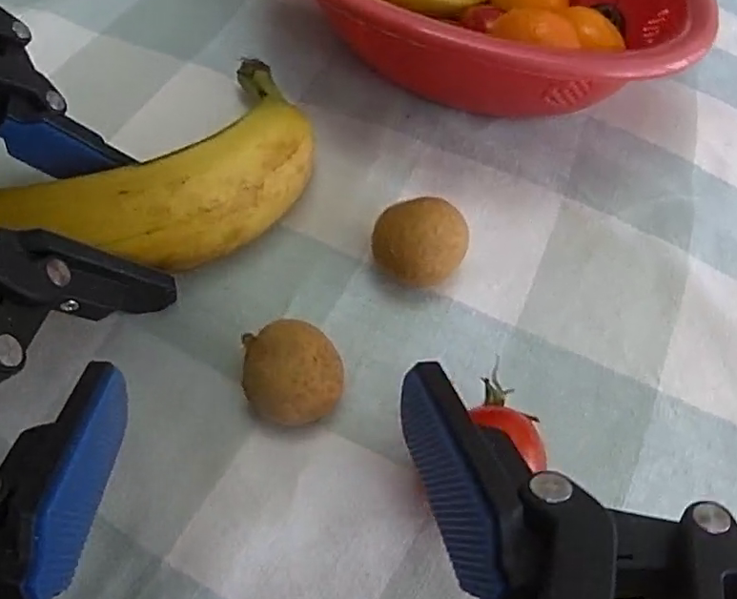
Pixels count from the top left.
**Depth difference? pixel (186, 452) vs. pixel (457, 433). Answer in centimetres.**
5.0cm

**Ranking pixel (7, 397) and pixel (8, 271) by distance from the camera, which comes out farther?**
pixel (7, 397)

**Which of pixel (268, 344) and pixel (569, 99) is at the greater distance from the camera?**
pixel (569, 99)

